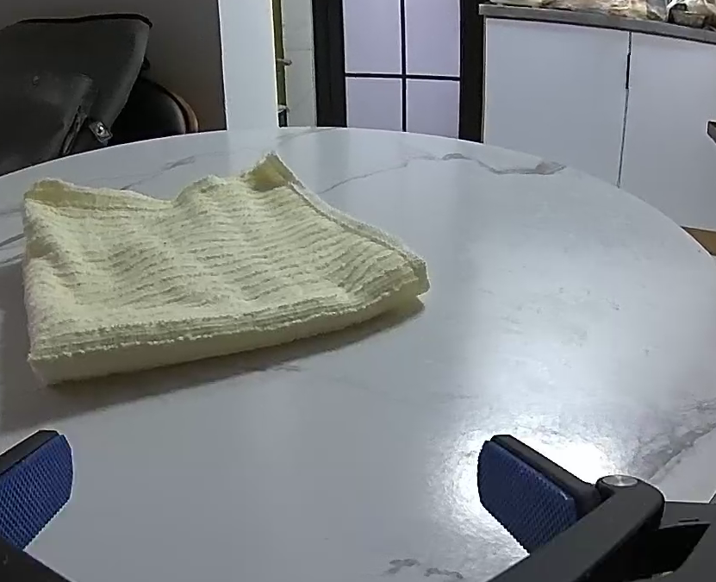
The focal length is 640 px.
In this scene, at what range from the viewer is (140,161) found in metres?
0.528

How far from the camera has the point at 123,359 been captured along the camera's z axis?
228 mm

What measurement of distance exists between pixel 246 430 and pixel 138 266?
12.1 cm

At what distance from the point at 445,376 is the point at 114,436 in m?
0.124

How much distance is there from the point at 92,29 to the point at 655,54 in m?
1.719

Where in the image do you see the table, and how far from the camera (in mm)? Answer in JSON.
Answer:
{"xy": [545, 325], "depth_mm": 279}

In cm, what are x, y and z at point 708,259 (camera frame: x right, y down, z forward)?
(21.4, -1.9, 34.7)

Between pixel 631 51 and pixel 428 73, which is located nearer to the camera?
pixel 631 51

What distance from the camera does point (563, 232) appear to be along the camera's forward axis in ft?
1.242

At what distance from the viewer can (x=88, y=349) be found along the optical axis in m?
0.220

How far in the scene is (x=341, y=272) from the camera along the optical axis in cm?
29.3

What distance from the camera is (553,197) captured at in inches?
17.26

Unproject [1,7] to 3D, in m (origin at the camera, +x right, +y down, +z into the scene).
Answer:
(-0.646, -0.531, 0.964)

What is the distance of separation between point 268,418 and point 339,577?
7.4cm

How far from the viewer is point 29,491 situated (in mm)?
98

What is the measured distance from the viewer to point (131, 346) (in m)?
0.227

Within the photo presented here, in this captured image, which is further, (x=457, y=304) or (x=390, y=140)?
(x=390, y=140)

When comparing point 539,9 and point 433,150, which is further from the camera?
point 539,9
